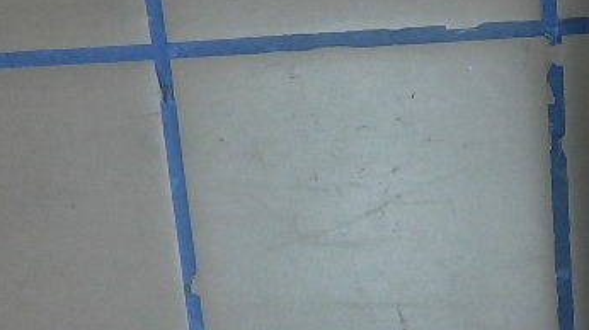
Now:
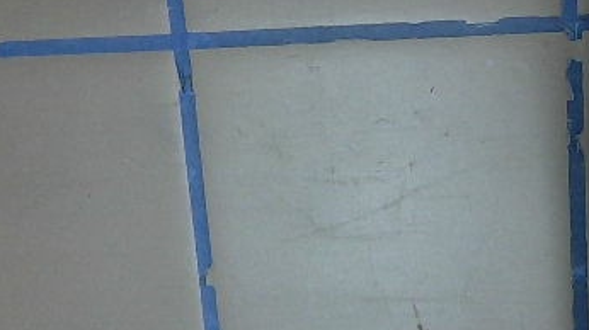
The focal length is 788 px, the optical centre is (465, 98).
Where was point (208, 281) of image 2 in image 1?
[193, 289]
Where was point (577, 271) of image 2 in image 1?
[562, 274]
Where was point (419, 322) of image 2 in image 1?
[405, 327]
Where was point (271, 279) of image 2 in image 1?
[256, 287]
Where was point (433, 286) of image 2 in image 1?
[418, 291]
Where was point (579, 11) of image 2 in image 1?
[559, 15]
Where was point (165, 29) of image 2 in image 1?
[146, 39]
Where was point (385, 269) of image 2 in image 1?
[370, 275]
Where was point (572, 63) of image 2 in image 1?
[553, 67]
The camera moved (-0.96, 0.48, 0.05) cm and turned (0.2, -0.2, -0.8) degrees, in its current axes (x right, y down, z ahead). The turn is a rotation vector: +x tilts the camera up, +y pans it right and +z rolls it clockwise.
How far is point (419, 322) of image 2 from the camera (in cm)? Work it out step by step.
Match in image 1: (405, 327)
Lens distortion: small
With the camera's turn undone = (405, 327) rotated by (-0.2, 0.2, 0.8) degrees = (404, 329)
Parallax in x = 404 - 419 = -15 px
Pixels from centre = 404 - 465 = -61 px
Depth = (focal length * move right - pixels from centre * move ahead) / parallax = (788 * (-0.96) - (-61) * 0.05) / (-15) = (-756.48 - (-3.05)) / (-15) = -753.43 / (-15) = 50.2 cm
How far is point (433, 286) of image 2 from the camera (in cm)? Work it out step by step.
Match in image 1: (418, 291)
Lens distortion: small
With the camera's turn undone = (418, 291) rotated by (-0.2, 0.2, 0.8) degrees = (418, 293)
Parallax in x = 418 - 433 = -15 px
Pixels from centre = 418 - 465 = -47 px
Depth = (focal length * move right - pixels from centre * move ahead) / parallax = (788 * (-0.96) - (-47) * 0.05) / (-15) = (-756.48 - (-2.35)) / (-15) = -754.13 / (-15) = 50.3 cm
